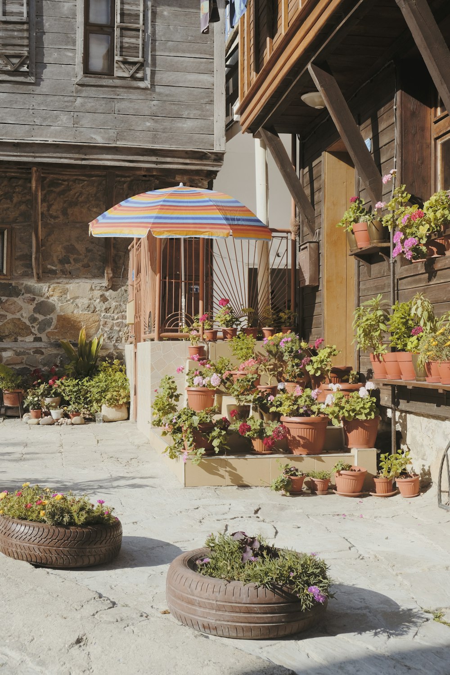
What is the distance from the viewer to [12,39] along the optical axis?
11234 millimetres

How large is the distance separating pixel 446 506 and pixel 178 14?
10.0 metres

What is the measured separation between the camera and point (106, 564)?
406 centimetres

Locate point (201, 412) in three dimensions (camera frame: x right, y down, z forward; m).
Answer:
(-0.22, 0.72, 6.38)

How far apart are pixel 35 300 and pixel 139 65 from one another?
4.49m

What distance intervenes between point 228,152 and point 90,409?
6.57 metres

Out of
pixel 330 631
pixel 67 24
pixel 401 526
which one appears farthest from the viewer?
pixel 67 24

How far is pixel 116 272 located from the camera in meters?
12.2

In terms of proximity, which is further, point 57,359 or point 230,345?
point 57,359

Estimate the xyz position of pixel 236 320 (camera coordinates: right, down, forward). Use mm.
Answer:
(162, -229, 9086)

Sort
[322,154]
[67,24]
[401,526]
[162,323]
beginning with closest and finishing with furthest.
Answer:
[401,526] < [322,154] < [162,323] < [67,24]

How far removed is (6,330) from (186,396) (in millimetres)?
4503

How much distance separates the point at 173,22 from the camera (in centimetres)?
1187

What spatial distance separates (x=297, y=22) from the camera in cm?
639

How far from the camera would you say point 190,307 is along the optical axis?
10461 millimetres

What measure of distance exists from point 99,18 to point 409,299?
8714mm

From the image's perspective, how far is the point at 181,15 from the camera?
1189 centimetres

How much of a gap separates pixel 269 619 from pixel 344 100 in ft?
16.4

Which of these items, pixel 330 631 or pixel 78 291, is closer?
pixel 330 631

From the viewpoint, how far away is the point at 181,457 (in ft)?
20.7

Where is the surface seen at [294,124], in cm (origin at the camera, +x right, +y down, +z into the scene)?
(89, -274, 860)

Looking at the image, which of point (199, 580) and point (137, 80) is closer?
point (199, 580)

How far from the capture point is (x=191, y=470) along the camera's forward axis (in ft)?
20.2
